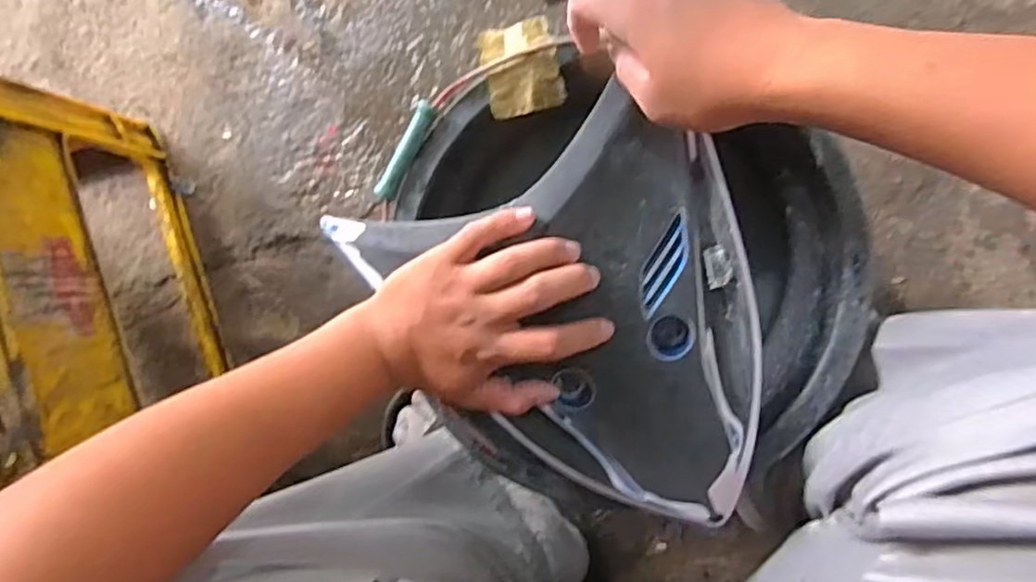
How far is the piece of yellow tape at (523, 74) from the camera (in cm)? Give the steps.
Endpoints: (510, 25), (534, 112)
True size: about 6.3 cm
Apparent size = sqrt((534 - 510)^2 + (112 - 25)^2) = 90 px
Focal length: about 650 px
Distance = focal length * true size / apparent size = 650 * 6.3 / 90 = 45.5 cm
